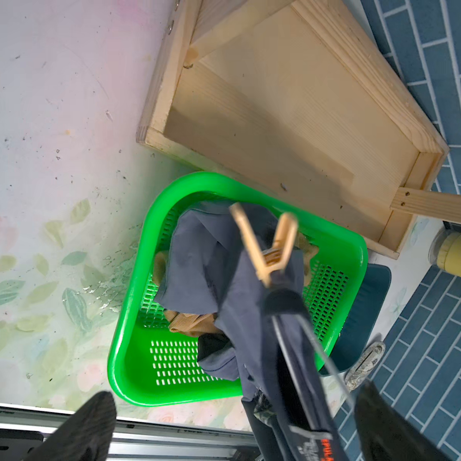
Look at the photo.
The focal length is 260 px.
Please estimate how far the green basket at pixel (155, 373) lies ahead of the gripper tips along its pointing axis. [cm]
About 16.8cm, forward only.

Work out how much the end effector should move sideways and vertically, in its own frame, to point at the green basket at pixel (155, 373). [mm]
The gripper should go 100mm left and 200mm down.

